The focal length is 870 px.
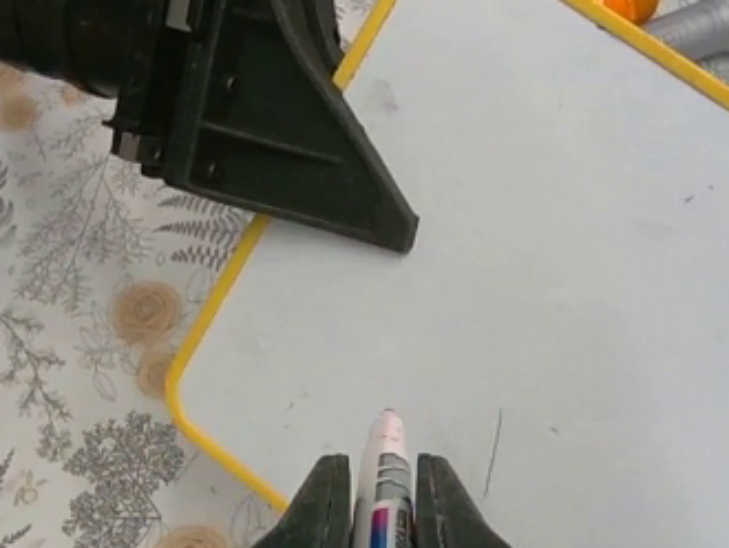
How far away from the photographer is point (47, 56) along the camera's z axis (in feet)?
1.069

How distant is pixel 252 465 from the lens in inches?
12.81

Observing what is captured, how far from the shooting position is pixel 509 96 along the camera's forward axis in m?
0.285

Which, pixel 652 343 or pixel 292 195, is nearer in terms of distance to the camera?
pixel 652 343

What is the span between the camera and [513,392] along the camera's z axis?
28.9cm

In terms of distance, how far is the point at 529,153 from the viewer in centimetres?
28.4

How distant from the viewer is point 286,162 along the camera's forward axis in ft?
0.992

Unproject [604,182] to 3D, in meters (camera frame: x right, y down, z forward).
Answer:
(0.076, -0.029, 0.276)

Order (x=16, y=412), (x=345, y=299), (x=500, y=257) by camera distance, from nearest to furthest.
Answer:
(x=500, y=257)
(x=345, y=299)
(x=16, y=412)

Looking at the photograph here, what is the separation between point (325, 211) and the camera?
0.987ft

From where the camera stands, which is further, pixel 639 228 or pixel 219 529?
pixel 219 529

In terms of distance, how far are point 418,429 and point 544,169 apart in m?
0.098

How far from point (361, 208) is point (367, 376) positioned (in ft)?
0.194

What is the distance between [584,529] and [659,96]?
0.141 meters

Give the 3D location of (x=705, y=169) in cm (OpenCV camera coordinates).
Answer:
(10.5, -3.2, 26.6)

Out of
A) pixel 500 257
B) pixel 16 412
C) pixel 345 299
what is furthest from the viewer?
pixel 16 412

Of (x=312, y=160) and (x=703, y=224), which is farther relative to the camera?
(x=312, y=160)

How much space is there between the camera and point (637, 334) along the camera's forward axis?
274 mm

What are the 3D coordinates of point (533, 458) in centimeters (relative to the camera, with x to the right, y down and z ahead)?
(5.7, 6.2, 28.7)

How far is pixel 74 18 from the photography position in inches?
12.31

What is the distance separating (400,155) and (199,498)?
0.738 ft

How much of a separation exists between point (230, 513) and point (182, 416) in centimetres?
11.3

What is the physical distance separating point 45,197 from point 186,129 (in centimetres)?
27.0
